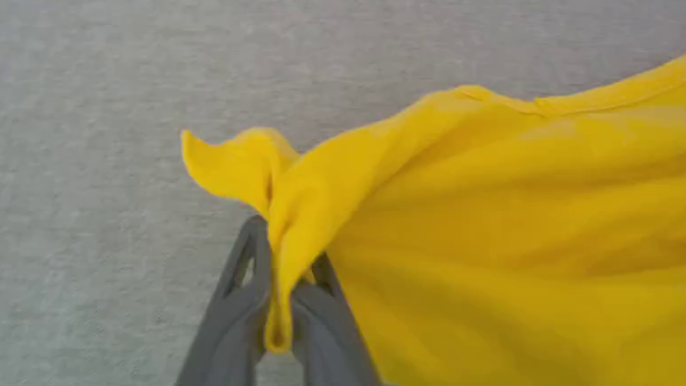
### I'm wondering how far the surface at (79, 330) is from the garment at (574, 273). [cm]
17.1

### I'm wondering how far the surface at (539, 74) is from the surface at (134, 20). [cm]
18.2

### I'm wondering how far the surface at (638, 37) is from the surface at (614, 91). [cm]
6.5

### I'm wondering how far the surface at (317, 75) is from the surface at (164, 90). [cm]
6.2

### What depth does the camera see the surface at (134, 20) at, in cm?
17.4

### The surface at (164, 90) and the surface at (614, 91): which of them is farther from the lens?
surface at (614, 91)

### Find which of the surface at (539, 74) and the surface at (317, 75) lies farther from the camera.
surface at (539, 74)

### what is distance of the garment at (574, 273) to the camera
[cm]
17.0

